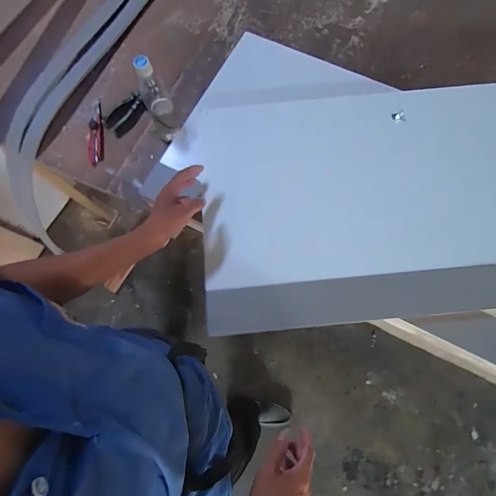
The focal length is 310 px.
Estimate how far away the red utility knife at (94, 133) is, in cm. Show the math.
Edges: (96, 100), (95, 166)
Actual span across the line of sight: about 16.2 cm
Span in the image = sqrt((96 - 95)^2 + (166 - 100)^2) = 66 px
Depth = focal length * actual span / span in the image = 310 * 16.2 / 66 = 76.1 cm
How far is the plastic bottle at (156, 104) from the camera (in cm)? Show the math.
Edges: (135, 57), (175, 136)
Actual span across the line of sight: about 18.7 cm
Span in the image = sqrt((175 - 135)^2 + (136 - 57)^2) = 89 px
Depth = focal length * actual span / span in the image = 310 * 18.7 / 89 = 65.1 cm
